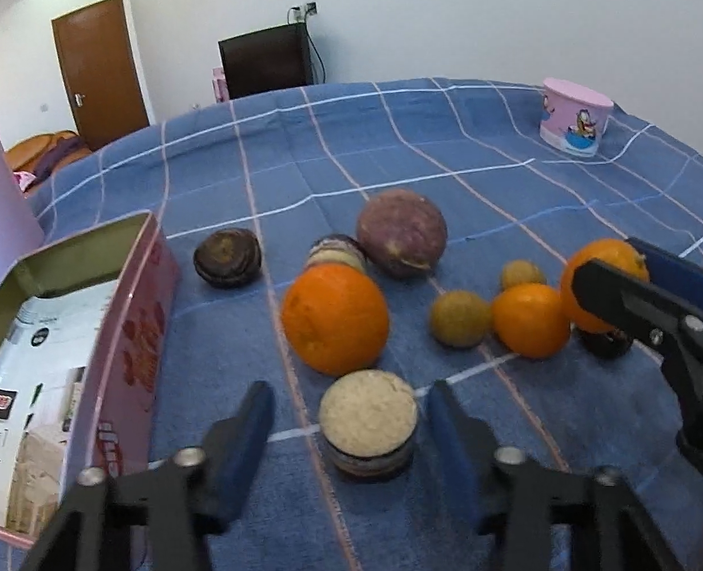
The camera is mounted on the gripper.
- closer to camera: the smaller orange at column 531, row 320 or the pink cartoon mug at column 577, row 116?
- the smaller orange
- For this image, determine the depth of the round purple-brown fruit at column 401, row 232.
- around 17.2 centimetres
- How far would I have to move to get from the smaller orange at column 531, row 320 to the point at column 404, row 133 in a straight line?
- around 31.6 centimetres
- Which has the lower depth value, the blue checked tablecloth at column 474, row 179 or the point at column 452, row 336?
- the point at column 452, row 336
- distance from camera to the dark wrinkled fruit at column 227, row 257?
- around 19.5 centimetres
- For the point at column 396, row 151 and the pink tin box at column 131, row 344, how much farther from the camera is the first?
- around 21.3 centimetres
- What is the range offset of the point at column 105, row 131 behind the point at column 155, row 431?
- around 287.1 centimetres
